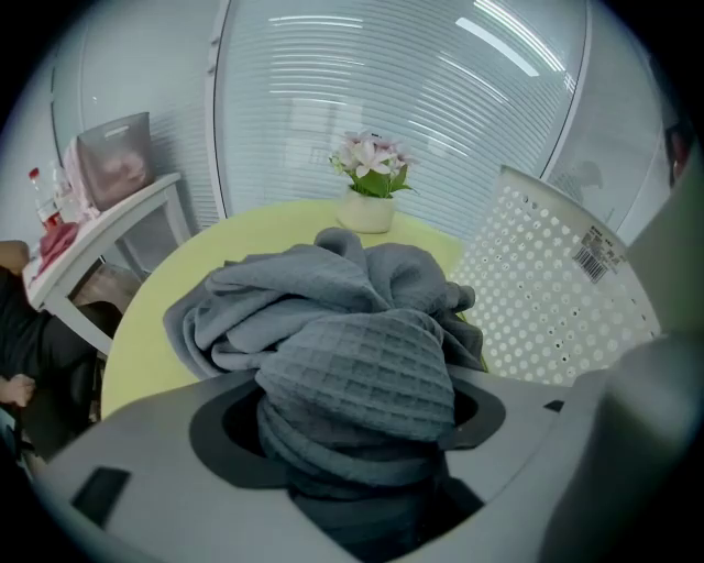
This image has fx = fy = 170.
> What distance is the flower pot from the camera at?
0.308 m
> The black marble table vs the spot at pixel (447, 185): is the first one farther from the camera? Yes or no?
No black marble table in view
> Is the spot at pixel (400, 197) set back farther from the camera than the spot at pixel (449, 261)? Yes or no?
Yes
